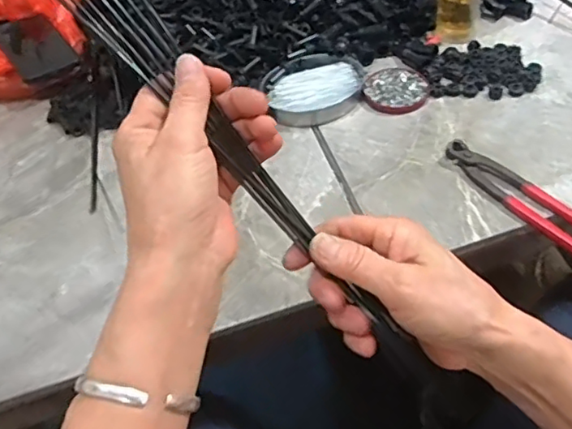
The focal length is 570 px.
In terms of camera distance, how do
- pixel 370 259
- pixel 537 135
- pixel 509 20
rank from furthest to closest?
pixel 509 20 → pixel 537 135 → pixel 370 259

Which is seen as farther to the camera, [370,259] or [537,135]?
[537,135]

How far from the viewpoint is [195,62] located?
12.87 inches

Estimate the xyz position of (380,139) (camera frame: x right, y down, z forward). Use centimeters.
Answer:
(11.2, -8.9, 65.5)

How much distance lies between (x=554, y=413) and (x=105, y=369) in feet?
0.815

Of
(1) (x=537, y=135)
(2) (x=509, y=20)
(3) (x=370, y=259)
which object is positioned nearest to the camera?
(3) (x=370, y=259)

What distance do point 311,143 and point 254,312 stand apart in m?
0.228

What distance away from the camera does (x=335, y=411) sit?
3.459ft

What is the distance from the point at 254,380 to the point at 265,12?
2.137 feet

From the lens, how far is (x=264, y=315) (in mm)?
523

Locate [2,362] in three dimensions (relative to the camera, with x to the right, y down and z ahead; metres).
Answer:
(-0.242, 0.124, 0.532)

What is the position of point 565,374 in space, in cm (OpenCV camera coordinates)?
(15.9, 8.9, 32.4)

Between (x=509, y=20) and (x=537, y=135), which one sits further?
(x=509, y=20)

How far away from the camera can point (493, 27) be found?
778 mm

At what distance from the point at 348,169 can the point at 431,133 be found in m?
0.114

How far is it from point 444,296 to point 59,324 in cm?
37.1

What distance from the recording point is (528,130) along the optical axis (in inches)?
24.94

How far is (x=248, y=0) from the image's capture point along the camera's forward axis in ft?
2.590

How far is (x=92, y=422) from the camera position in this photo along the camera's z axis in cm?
28.2

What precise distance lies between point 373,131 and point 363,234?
0.337 m

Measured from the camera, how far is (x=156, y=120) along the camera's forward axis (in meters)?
0.326

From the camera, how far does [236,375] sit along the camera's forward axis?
1075mm

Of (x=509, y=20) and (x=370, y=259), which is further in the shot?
(x=509, y=20)
